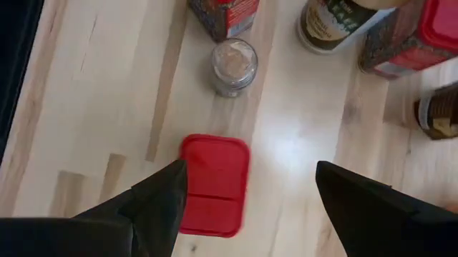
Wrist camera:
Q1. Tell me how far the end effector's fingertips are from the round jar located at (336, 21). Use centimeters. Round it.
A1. Estimated at 15 cm.

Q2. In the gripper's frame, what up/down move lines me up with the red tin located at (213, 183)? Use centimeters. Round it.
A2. Go 3 cm down.

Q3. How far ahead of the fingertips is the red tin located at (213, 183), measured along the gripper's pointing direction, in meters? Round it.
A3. Looks like 0.03 m.

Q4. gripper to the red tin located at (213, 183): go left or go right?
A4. Confirmed: left.

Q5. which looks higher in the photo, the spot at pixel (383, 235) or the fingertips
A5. In the photo, the fingertips appear higher than the spot at pixel (383, 235).

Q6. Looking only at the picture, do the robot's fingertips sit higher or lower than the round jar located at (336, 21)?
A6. In the picture, the robot's fingertips appear lower than the round jar located at (336, 21).

